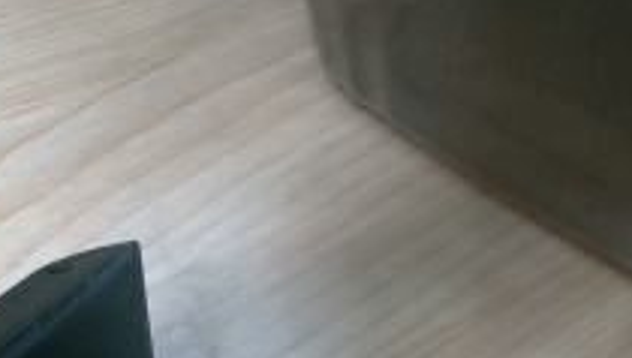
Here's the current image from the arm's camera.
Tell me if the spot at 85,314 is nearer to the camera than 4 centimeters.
no
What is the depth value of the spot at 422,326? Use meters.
Close to 0.122 meters.
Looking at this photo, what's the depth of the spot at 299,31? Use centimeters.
Roughly 16.6 centimeters.
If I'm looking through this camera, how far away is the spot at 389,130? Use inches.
Roughly 5.8 inches.
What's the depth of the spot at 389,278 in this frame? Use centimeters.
12.8 centimeters from the camera.
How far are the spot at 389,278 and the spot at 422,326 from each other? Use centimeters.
Looks like 1.2 centimeters.
